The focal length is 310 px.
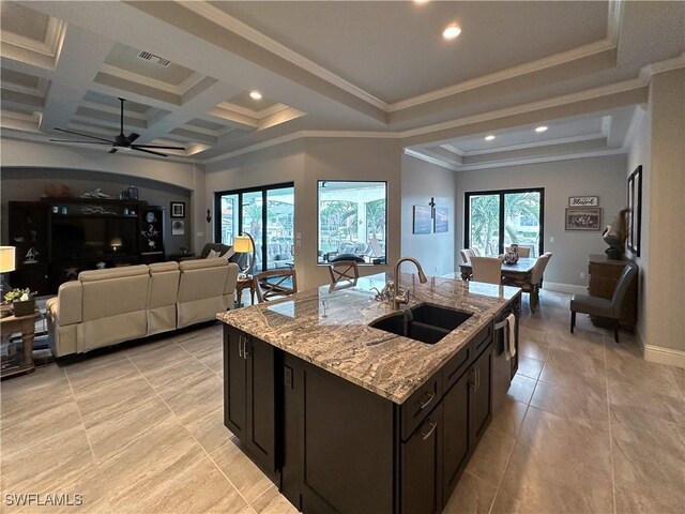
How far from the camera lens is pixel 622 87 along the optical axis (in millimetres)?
3576

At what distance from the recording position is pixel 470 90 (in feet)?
13.3

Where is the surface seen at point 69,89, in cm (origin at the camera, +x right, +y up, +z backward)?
(-350, 215, -400)

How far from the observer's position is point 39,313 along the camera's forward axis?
3189 mm

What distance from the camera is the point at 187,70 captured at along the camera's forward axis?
12.9 feet

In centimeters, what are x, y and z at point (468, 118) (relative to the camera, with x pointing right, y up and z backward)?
(187, 206, -463)

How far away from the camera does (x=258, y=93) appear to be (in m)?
4.05

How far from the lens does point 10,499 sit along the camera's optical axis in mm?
1718

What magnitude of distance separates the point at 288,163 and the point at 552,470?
5.47 meters

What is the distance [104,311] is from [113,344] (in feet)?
1.51

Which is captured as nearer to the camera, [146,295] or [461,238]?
[146,295]

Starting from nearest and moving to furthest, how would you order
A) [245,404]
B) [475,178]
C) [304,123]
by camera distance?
[245,404] → [304,123] → [475,178]

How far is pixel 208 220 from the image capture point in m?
8.17

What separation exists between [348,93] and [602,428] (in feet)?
14.1

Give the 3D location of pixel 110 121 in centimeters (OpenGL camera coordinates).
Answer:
(-423, 247, -570)

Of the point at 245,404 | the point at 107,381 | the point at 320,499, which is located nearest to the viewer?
the point at 320,499

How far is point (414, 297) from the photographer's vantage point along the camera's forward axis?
2527 mm

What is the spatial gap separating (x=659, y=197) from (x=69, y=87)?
6.90 m

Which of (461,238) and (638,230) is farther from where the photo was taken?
(461,238)

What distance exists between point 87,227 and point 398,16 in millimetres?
7853

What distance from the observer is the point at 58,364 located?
3264 millimetres

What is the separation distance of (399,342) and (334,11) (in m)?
2.75

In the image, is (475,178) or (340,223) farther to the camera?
(475,178)
